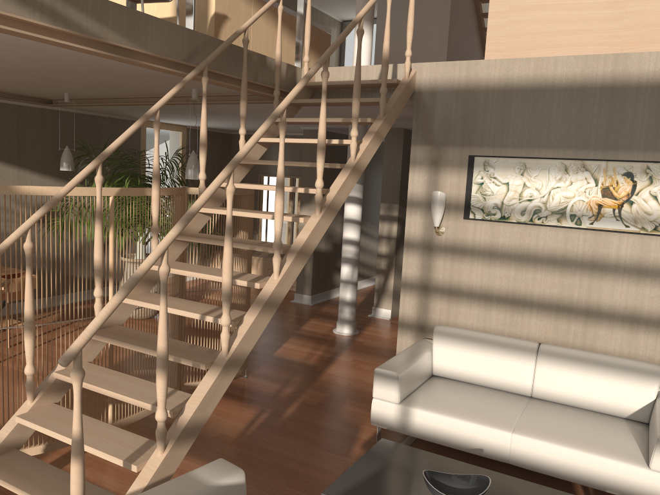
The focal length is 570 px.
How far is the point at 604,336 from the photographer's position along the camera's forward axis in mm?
4014

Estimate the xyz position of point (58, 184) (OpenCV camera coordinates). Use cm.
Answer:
(-329, -77, 692)

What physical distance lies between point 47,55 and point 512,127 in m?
3.28

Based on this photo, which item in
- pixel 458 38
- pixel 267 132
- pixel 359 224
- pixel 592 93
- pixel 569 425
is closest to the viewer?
pixel 569 425

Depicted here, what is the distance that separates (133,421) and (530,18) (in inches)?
158

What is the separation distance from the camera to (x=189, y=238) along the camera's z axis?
3.60 meters

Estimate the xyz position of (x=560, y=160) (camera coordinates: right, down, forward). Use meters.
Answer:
(1.63, -0.62, 4.04)

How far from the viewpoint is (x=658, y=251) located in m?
3.81

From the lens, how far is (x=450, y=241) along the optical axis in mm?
4498

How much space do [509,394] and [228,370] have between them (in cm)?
201

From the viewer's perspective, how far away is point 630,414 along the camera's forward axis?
11.5 ft

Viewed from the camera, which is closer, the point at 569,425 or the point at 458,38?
the point at 569,425

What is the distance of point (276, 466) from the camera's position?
138 inches

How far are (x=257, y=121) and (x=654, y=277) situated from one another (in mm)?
4899

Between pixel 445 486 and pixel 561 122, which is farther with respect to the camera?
pixel 561 122

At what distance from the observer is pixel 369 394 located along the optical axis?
4.75 m

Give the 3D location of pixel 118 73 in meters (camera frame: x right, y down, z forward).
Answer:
(-1.64, -1.35, 4.45)

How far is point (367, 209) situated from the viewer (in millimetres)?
9109

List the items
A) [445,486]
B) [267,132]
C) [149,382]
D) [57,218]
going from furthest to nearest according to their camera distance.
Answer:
[57,218] → [267,132] → [149,382] → [445,486]

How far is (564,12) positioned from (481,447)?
3.09 meters

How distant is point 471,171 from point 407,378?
1.66 meters

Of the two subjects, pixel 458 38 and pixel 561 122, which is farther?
pixel 458 38

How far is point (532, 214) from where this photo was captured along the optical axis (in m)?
4.17
